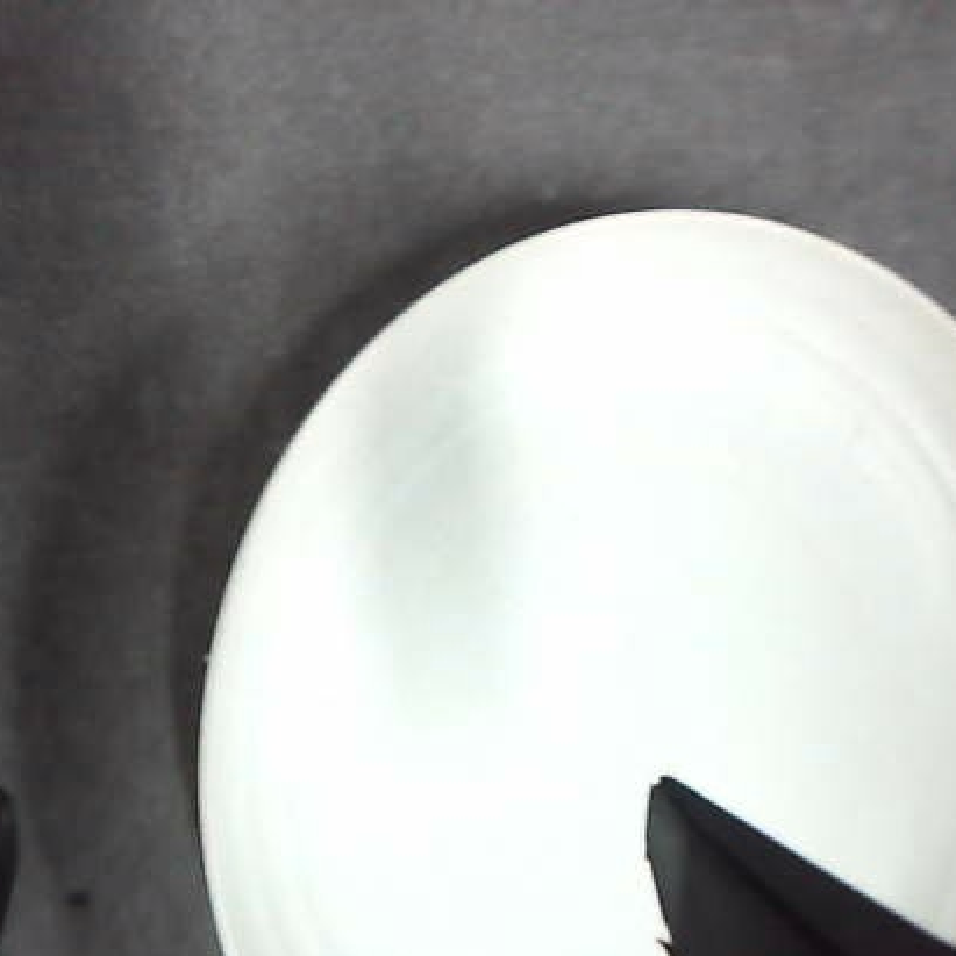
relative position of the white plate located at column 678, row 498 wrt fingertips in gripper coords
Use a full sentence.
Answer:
7.2 cm to the right, 0.4 cm up and 11.0 cm forward to get there.
